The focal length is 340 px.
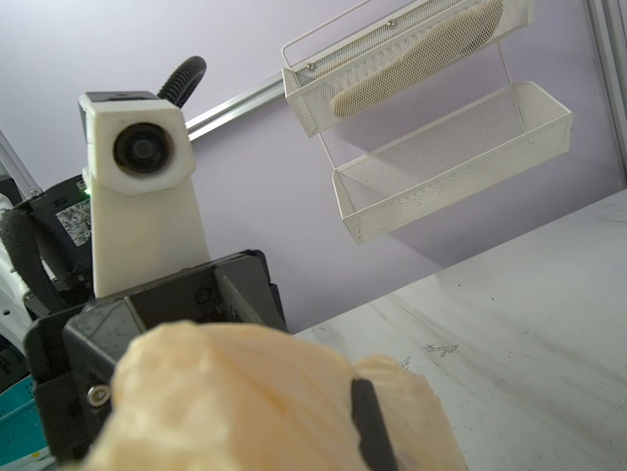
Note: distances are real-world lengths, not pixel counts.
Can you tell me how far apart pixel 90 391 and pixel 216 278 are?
0.056 meters

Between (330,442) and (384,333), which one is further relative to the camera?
(384,333)

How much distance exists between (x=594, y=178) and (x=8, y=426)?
3.796 feet

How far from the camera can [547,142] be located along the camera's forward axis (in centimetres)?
41.7

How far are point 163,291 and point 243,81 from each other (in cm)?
49.2

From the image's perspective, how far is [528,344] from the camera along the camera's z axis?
1.264ft

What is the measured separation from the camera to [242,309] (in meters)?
0.141

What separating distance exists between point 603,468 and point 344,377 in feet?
1.011

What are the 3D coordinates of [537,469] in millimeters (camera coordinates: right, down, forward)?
(188, 182, 286)

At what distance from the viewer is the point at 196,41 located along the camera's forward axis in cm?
55.5

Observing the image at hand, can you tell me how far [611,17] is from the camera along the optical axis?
457 millimetres

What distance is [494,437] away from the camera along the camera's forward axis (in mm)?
324

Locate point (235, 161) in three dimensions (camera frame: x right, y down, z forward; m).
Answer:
(-0.138, -0.127, 0.622)

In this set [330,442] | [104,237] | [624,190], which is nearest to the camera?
[330,442]

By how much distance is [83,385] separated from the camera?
13.4 cm

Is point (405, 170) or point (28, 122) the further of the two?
point (28, 122)

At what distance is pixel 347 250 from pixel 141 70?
1.511 ft

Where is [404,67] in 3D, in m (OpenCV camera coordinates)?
(0.118, -0.203, 0.415)

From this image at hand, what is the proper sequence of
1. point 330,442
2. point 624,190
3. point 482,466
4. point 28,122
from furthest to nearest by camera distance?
1. point 28,122
2. point 624,190
3. point 482,466
4. point 330,442

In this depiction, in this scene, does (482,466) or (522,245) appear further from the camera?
(522,245)

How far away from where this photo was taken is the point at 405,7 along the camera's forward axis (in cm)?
49.2

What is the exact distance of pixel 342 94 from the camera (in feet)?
1.414

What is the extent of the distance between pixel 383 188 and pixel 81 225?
45.5 centimetres
